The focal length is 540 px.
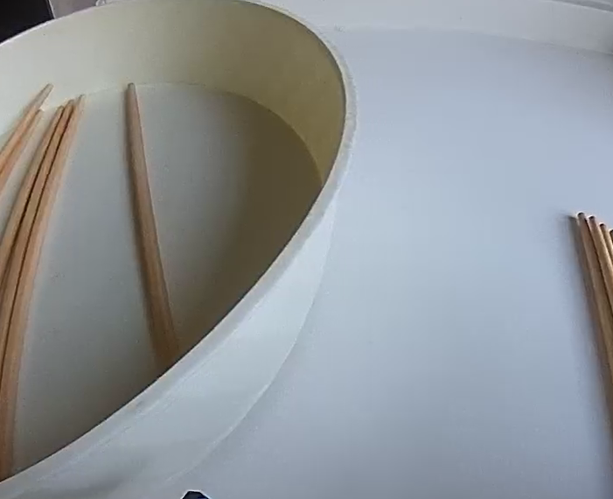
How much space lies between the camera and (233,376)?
14.1 cm

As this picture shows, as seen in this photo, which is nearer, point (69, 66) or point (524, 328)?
point (524, 328)

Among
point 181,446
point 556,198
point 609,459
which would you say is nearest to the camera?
point 181,446

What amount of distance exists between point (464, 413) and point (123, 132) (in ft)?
0.742

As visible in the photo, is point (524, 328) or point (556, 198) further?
point (556, 198)

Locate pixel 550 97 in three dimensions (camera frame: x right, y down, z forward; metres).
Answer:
(0.158, -0.109, 0.328)

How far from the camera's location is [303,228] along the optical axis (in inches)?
5.61

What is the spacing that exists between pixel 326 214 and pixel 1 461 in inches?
5.56

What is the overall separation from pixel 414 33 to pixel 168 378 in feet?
1.163

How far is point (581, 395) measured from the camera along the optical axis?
0.186 m

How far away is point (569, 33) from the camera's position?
14.79 inches

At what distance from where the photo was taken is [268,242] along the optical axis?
0.717 feet

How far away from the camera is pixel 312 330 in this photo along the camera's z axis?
21.7cm

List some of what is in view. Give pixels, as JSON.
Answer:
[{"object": "white oval basin", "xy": [275, 312]}]

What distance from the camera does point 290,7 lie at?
38.9cm

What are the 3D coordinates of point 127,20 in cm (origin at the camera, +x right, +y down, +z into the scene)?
(-11.0, -13.7, 28.7)

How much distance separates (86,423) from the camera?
17.1cm

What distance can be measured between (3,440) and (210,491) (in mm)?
80
